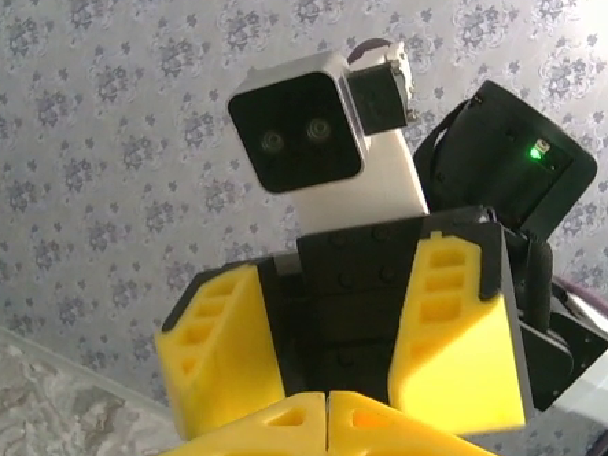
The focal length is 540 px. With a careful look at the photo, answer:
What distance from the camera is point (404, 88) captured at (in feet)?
0.602

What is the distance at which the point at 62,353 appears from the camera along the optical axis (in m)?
0.801

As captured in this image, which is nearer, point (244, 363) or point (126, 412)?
point (244, 363)

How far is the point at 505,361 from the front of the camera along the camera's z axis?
129 mm

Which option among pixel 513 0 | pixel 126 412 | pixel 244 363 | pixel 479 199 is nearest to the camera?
pixel 244 363

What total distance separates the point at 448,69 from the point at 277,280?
47.9 centimetres

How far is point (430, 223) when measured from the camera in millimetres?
182

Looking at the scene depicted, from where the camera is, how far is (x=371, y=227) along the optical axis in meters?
0.195

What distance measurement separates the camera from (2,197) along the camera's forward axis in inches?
28.34

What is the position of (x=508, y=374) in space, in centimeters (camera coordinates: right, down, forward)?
(5.0, 3.6, 13.0)

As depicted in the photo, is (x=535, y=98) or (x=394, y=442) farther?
(x=535, y=98)

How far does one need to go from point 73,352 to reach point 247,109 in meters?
0.723

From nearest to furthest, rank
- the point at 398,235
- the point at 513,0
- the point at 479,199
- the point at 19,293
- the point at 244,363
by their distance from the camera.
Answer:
the point at 244,363, the point at 398,235, the point at 479,199, the point at 513,0, the point at 19,293

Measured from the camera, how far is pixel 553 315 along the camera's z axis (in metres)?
0.278

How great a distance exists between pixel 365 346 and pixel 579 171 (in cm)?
14.5

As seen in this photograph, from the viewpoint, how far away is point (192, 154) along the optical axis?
674 mm

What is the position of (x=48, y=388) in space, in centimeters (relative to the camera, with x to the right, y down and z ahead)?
(-32.0, 20.0, 68.1)

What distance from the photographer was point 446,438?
2.87 inches

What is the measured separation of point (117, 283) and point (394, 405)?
69.0cm

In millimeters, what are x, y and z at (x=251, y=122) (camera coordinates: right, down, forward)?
(-18, -37, 191)

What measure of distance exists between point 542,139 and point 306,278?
0.135 m

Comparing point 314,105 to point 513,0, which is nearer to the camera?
point 314,105

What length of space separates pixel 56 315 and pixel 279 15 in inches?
20.41
